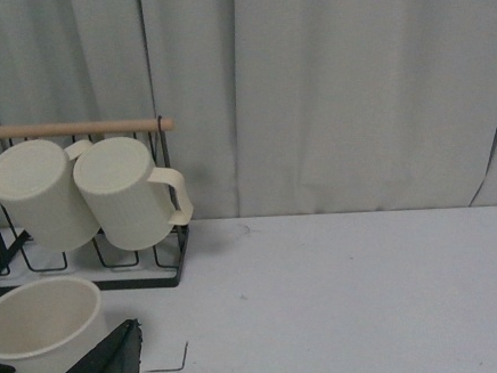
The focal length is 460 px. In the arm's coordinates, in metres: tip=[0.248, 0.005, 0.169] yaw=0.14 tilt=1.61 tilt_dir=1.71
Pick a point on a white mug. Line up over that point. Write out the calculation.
White mug: at (48, 322)
Where the gripper would land: below the image
Error right in the image ≈ -0.213 m
Error up in the image ≈ 0.237 m
Image right, in the arm's axes = (cos(yaw), sin(yaw)) = (cos(0.14), sin(0.14)) = (0.990, 0.140)
Image up, in the arm's axes = (-sin(yaw), cos(yaw)) = (-0.140, 0.990)
Move = error right × image right + error up × image up = -0.213 × (0.990, 0.140) + 0.237 × (-0.140, 0.990) = (-0.244, 0.205) m
Target = tip + move = (0.248, 0.005) + (-0.244, 0.205) = (0.004, 0.210) m
Length of the move = √((-0.244)² + 0.205²) = 0.319 m
Lined up already (within 0.02 m)? 0.319 ≥ 0.02, so no
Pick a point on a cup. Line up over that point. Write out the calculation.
Cup: at (119, 180)
Where the gripper would land: below the image
Error right in the image ≈ -0.151 m
Error up in the image ≈ 0.310 m
Image right, in the arm's axes = (cos(yaw), sin(yaw)) = (cos(0.14), sin(0.14)) = (0.990, 0.140)
Image up, in the arm's axes = (-sin(yaw), cos(yaw)) = (-0.140, 0.990)
Move = error right × image right + error up × image up = -0.151 × (0.990, 0.140) + 0.310 × (-0.140, 0.990) = (-0.193, 0.286) m
Target = tip + move = (0.248, 0.005) + (-0.193, 0.286) = (0.055, 0.291) m
Length of the move = √((-0.193)² + 0.286²) = 0.345 m
Lined up already (within 0.02 m)? 0.345 ≥ 0.02, so no
